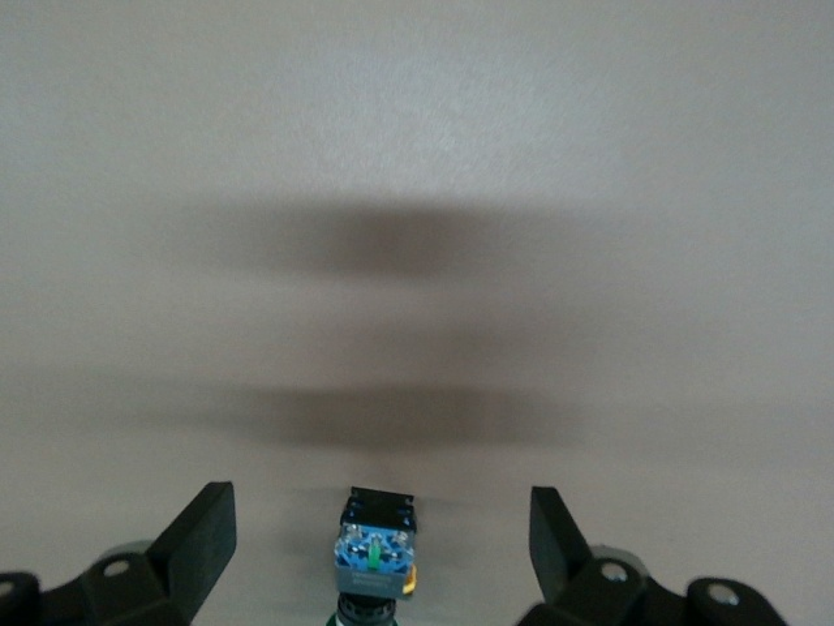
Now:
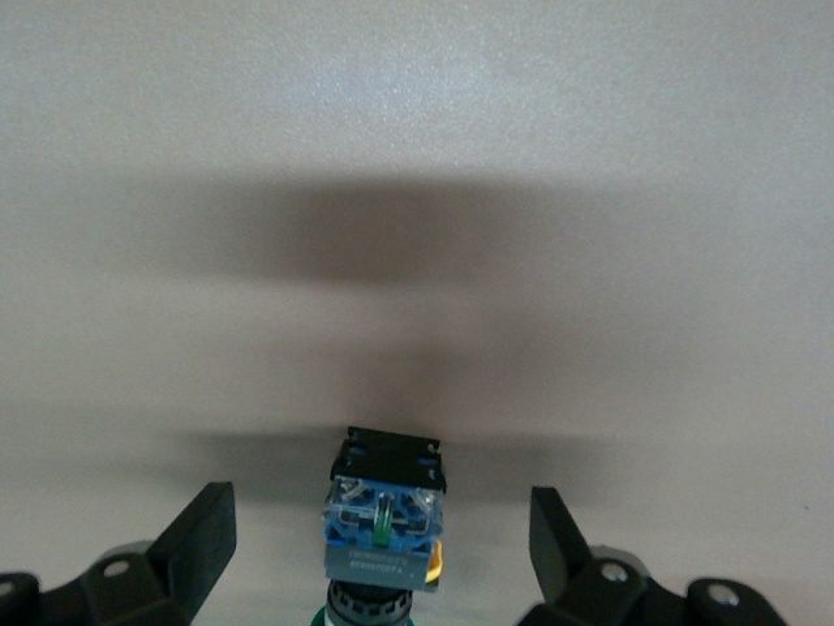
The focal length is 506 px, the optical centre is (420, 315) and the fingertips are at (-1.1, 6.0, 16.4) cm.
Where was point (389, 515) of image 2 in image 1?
[378, 548]
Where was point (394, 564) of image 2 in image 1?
[382, 581]
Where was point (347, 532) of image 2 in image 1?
[351, 559]
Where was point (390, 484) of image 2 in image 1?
[378, 528]
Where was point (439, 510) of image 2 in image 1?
[412, 545]
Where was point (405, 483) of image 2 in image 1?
[389, 527]
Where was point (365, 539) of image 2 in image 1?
[363, 564]
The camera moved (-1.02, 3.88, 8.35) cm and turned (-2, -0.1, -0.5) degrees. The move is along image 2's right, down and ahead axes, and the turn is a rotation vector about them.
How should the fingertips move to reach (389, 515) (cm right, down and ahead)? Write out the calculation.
Same point in image 1: (378, 548)
Lens distortion: small
Without the rotation = (378, 548) rotated by (2, 0.1, 0.5) degrees = (378, 527)
Parallax in y = 527 - 515 = 12 px
Pixels from centre = 527 - 315 = 212 px
Depth = (focal length · move down - pixels from centre · move ahead) / parallax = (506 · 3.88 - 212 · 8.35) / 12 = (1963.28 - 1770.2) / 12 = 193.08 / 12 = 16.1 cm
Right of the camera = (x - centre x) · depth / focal length = (389 - 420) · 16.1 / 506 = -1.0 cm
Down from the camera = (y - centre y) · depth / focal length = (515 - 315) · 16.1 / 506 = 6.4 cm
Offset = (right, down, depth) - fingertips = (-1.0, 6.4, 16.1) - (-1.1, 6.0, 16.4) = (0.1, 0.4, -0.3) cm
Between the fingers? yes
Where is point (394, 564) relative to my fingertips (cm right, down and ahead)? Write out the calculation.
Same point in image 1: (382, 581)
Lens distortion: small
Without the rotation = (382, 581) rotated by (2, 0.1, 0.5) degrees = (381, 558)
Parallax in x = 381 - 394 = -13 px
Pixels from centre = 381 - 420 = -39 px
Depth = (focal length · move right - pixels from centre · move ahead) / parallax = (506 · (-1.02) - (-39) · 8.35) / (-13) = (-516.12 - (-325.65)) / (-13) = -190.47 / (-13) = 14.7 cm
Right of the camera = (x - centre x) · depth / focal length = (394 - 420) · 14.7 / 506 = -0.8 cm
Down from the camera = (y - centre y) · depth / focal length = (564 - 315) · 14.7 / 506 = 7.2 cm
Offset = (right, down, depth) - fingertips = (-0.8, 7.2, 14.7) - (-1.1, 6.0, 16.4) = (0.3, 1.2, -1.7) cm
Between the fingers? maybe
